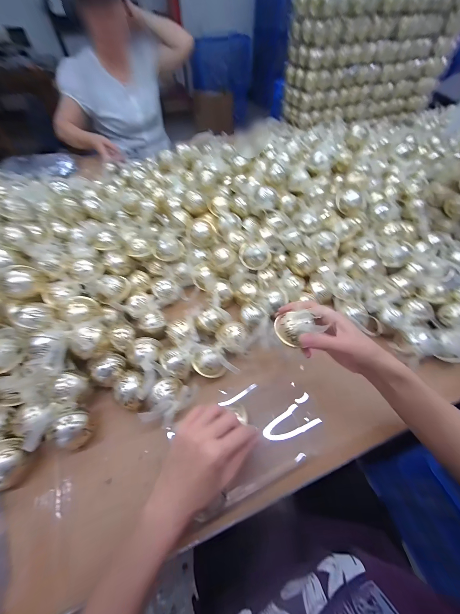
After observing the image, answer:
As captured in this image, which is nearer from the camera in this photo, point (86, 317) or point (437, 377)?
point (86, 317)

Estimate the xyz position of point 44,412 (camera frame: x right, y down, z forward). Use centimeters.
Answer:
(-25.9, 14.7, 31.2)

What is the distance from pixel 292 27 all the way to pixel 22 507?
1.484m

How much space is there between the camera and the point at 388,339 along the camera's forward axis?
42.7cm

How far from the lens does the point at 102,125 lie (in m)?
1.005

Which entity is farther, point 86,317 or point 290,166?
point 290,166

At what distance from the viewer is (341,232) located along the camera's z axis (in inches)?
19.00

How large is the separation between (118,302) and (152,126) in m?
1.128

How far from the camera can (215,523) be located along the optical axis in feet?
0.958

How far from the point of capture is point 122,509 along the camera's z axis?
29.7 cm

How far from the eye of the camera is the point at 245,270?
47.6cm

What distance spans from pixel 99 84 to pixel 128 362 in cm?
121.0

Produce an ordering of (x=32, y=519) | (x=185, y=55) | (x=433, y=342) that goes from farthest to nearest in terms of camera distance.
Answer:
1. (x=185, y=55)
2. (x=433, y=342)
3. (x=32, y=519)

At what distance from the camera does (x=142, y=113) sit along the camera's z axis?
101.3 centimetres

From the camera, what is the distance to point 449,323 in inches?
16.92

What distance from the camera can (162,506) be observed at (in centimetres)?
23.5

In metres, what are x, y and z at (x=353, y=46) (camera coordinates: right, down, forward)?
(0.446, -0.941, 0.811)

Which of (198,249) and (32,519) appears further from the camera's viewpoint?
(198,249)

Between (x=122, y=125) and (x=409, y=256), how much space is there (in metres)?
1.239

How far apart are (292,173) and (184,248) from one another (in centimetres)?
32.3

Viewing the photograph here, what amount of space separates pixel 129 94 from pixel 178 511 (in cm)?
138.6

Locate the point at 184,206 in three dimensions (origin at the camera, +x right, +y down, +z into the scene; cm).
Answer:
(-10.7, -23.8, 53.2)

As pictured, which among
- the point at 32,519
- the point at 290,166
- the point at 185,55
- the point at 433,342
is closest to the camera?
the point at 32,519
